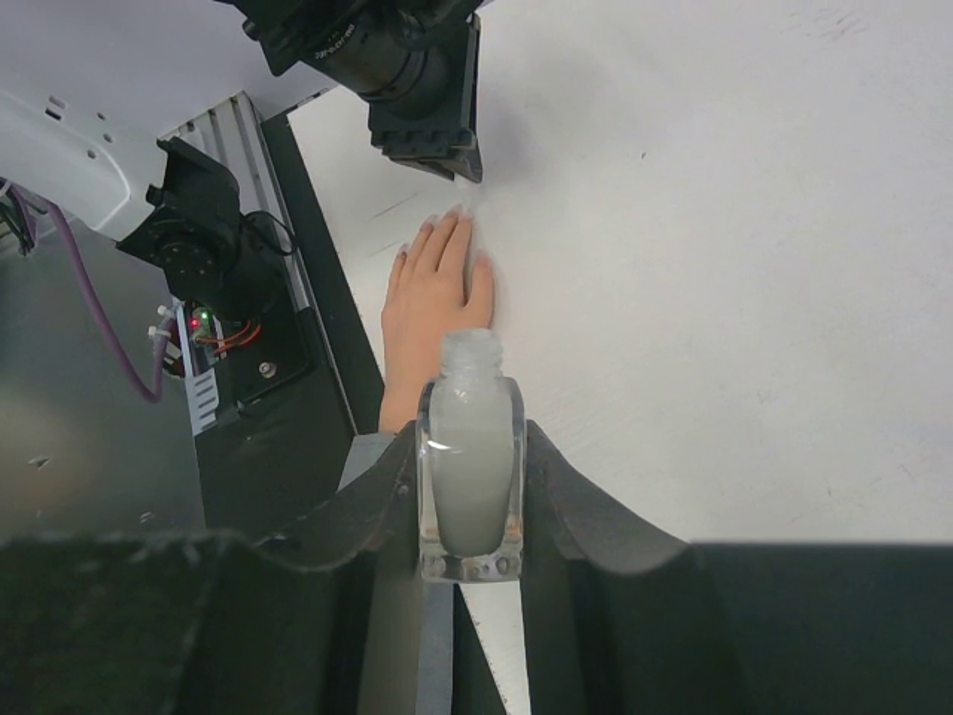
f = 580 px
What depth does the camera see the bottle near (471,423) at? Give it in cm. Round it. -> Roughly 11 cm.
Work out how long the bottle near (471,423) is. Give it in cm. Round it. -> Roughly 5 cm.
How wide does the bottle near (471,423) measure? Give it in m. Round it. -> Roughly 0.02 m.
